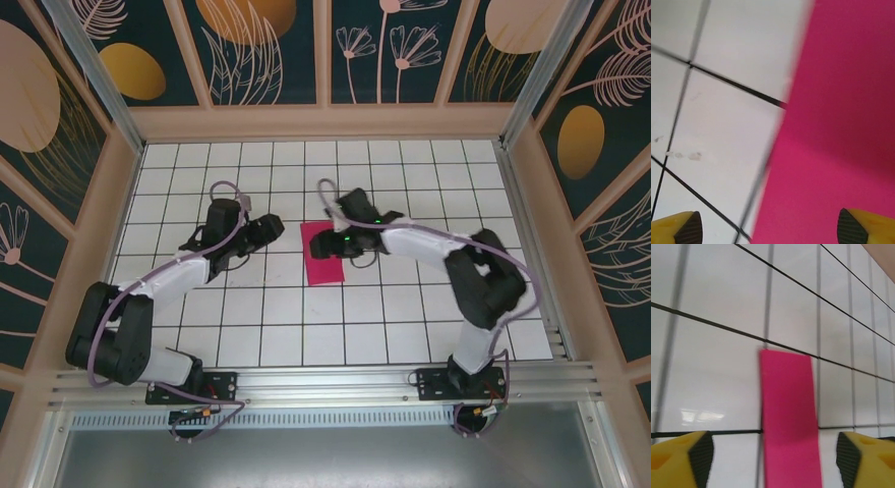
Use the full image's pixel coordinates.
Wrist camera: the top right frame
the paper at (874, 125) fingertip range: 3.0 in
